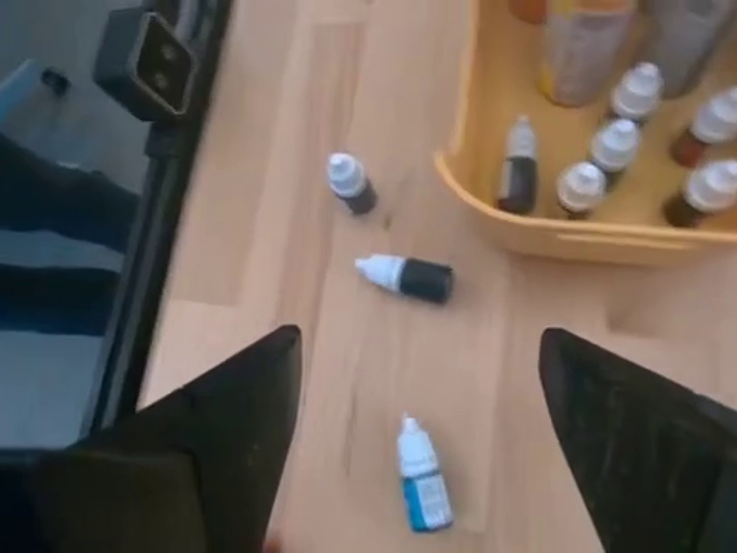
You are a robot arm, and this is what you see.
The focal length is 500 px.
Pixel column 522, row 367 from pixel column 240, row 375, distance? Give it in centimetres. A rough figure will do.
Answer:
18 cm
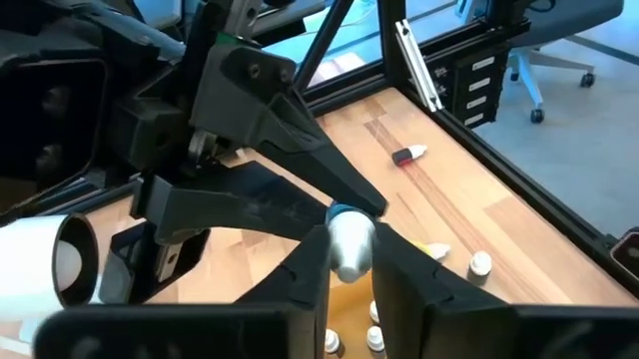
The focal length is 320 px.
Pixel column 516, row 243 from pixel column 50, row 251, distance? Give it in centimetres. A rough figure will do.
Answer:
48 cm
